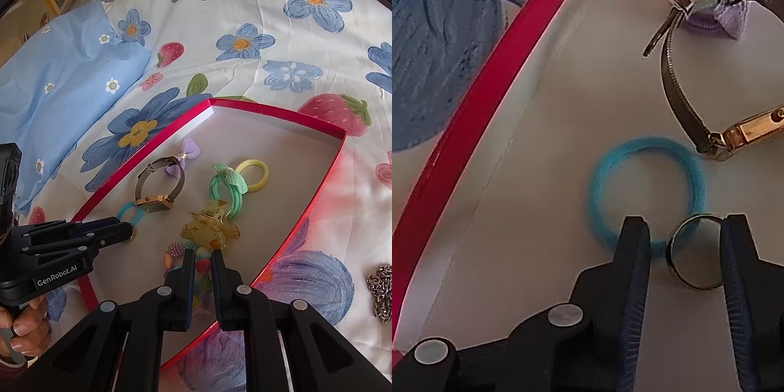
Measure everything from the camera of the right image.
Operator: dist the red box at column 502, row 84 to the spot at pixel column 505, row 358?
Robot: Somewhere around 0.089 m.
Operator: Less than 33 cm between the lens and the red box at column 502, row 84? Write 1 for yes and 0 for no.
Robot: 1
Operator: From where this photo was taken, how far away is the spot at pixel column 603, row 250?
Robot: Around 0.136 m.
